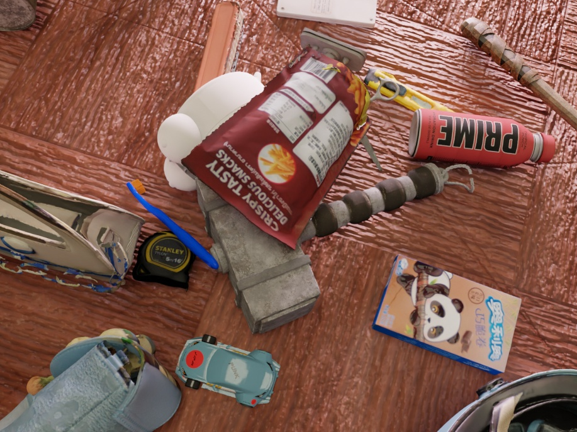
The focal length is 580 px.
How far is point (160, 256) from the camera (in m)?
0.625
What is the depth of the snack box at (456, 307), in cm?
65.1
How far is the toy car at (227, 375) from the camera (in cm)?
61.0
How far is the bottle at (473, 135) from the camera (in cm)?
71.9
